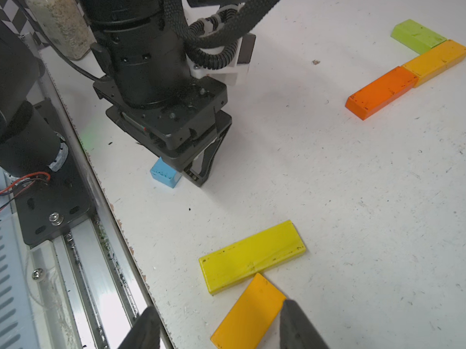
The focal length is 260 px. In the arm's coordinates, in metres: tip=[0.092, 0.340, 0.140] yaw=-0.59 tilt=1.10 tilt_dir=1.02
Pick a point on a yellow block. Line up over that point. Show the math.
Yellow block: pixel (252, 256)
Where the gripper would land: (218, 346)
Error right in the image ~ 0.031 m
Error up in the image ~ 0.060 m
Image right, in the arm's axes = (cos(yaw), sin(yaw)) = (cos(-0.59), sin(-0.59)) = (0.831, -0.556)
Image up, in the arm's axes = (-sin(yaw), cos(yaw)) = (0.556, 0.831)
Move = error right * image right + error up * image up = 0.031 * (0.831, -0.556) + 0.060 * (0.556, 0.831) = (0.059, 0.033) m
Target = tip + move = (0.092, 0.340) + (0.059, 0.033) = (0.151, 0.373) m
Length of the move = sqrt(0.059**2 + 0.033**2) = 0.068 m
Already lined up (within 0.02 m)? 0.068 >= 0.02, so no
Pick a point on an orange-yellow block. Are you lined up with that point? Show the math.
Orange-yellow block: pixel (249, 320)
Where the gripper would land: (218, 346)
Error right in the image ~ 0.024 m
Error up in the image ~ 0.016 m
Image right, in the arm's axes = (cos(yaw), sin(yaw)) = (cos(-0.59), sin(-0.59)) = (0.831, -0.556)
Image up, in the arm's axes = (-sin(yaw), cos(yaw)) = (0.556, 0.831)
Move = error right * image right + error up * image up = 0.024 * (0.831, -0.556) + 0.016 * (0.556, 0.831) = (0.029, 0.000) m
Target = tip + move = (0.092, 0.340) + (0.029, 0.000) = (0.121, 0.340) m
Length of the move = sqrt(0.029**2 + 0.000**2) = 0.029 m
Lined up (within 0.02 m)? 0.029 >= 0.02, so no
